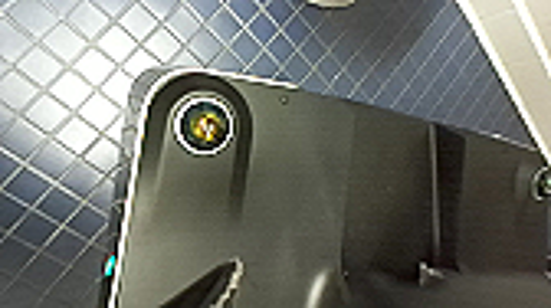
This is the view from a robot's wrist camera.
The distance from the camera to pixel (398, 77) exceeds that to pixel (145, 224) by 0.464 m.
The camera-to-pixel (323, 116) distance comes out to 0.331 m.
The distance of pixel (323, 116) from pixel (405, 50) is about 0.521 m.
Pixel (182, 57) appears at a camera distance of 0.531 m.
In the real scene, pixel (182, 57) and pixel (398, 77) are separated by 0.509 m, point to point.
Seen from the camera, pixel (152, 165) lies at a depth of 0.254 m.
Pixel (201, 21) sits 0.539 m from the camera.
